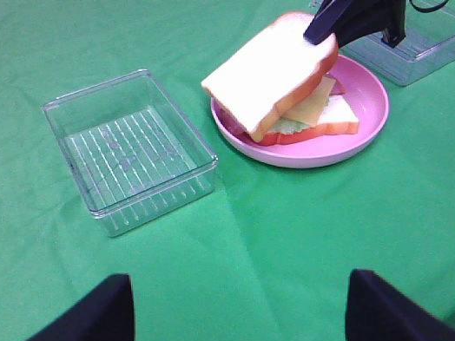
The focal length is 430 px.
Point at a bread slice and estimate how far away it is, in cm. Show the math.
Position in the image: (277, 68)
Endpoints: (229, 113), (305, 40)
Size in the image = √((305 − 229)² + (113 − 40)²) = 105 px
Actual size ≈ 10.8 cm
Depth = focal length × actual size ÷ size in the image = 430 × 10.8 ÷ 105 = 44.2 cm
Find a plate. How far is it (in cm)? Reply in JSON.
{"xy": [365, 95], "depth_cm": 53.6}
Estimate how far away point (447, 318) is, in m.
0.374
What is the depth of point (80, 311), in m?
0.094
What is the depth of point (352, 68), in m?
0.555
